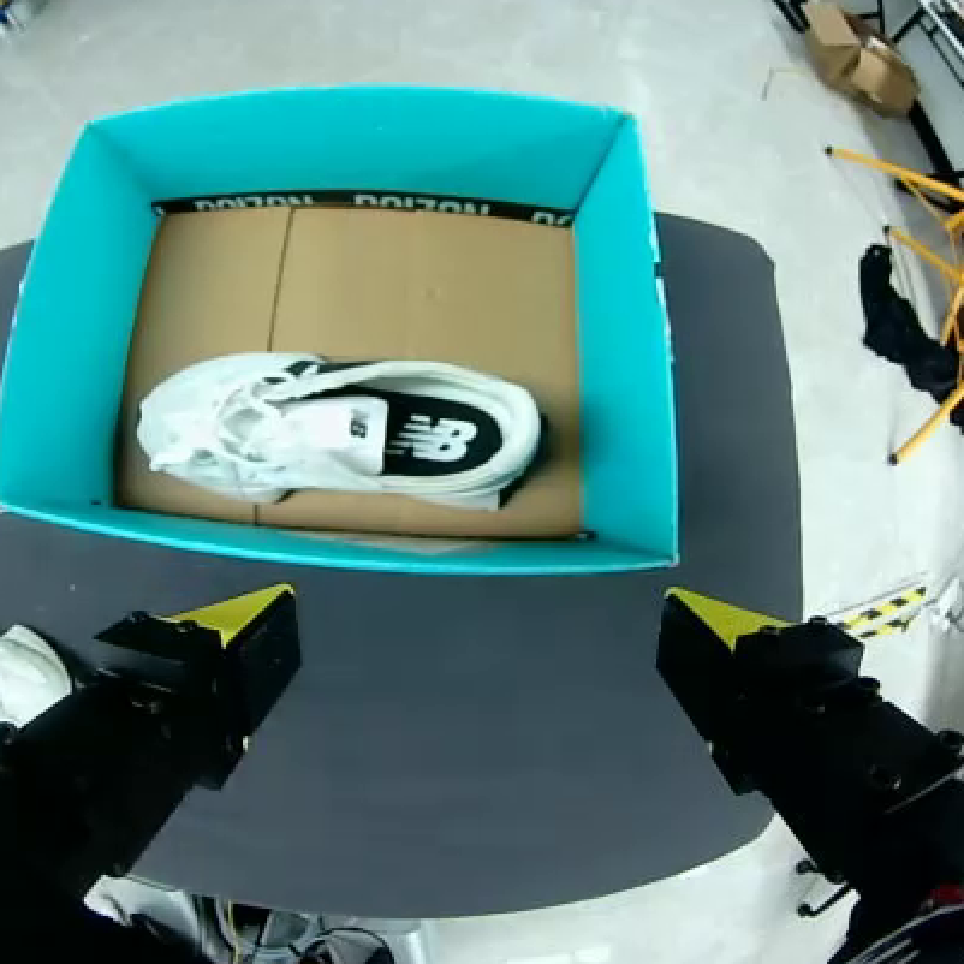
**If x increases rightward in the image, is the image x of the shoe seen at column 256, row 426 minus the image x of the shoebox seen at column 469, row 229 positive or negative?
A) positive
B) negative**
B

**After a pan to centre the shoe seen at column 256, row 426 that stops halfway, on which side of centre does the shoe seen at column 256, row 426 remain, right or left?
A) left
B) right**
A

